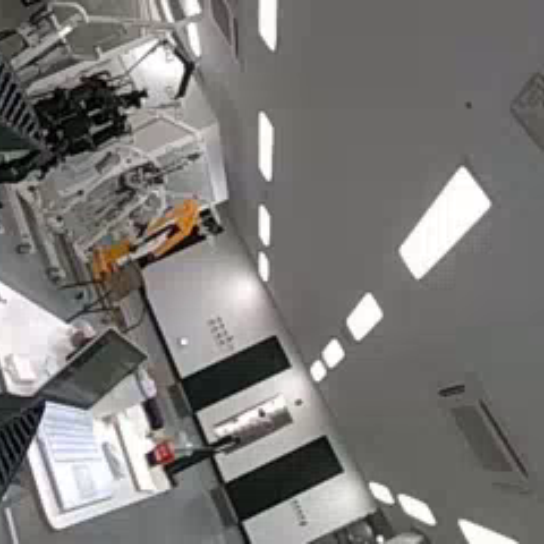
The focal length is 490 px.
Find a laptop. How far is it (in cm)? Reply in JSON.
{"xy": [105, 361], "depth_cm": 122.0}
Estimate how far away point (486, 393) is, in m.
3.47
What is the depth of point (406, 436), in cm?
552.6
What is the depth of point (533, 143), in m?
2.13
